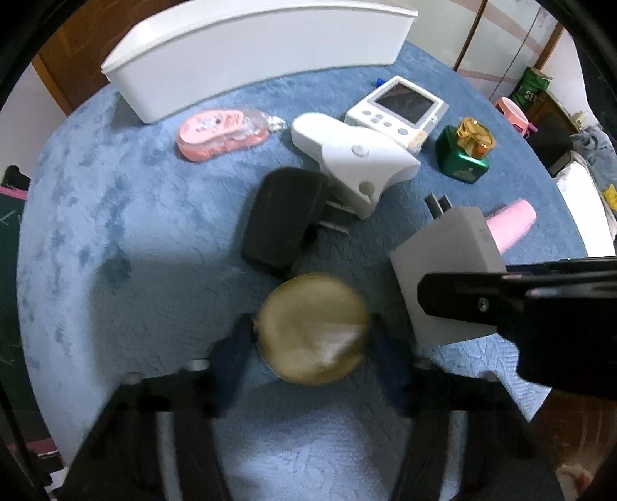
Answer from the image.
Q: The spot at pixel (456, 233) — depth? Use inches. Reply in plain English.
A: The camera's distance to the spot at pixel (456, 233) comes out to 3.1 inches.
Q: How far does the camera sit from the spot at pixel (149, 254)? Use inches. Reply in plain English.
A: Relative to the camera, the spot at pixel (149, 254) sits at a depth of 4.9 inches.
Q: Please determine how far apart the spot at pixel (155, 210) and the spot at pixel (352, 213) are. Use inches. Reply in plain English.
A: Between the spot at pixel (155, 210) and the spot at pixel (352, 213), the distance is 5.0 inches.
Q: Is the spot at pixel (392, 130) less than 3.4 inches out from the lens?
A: no
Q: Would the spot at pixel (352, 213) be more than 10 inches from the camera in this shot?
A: no
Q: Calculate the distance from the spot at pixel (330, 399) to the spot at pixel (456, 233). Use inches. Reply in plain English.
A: From the spot at pixel (330, 399) to the spot at pixel (456, 233) it is 3.8 inches.
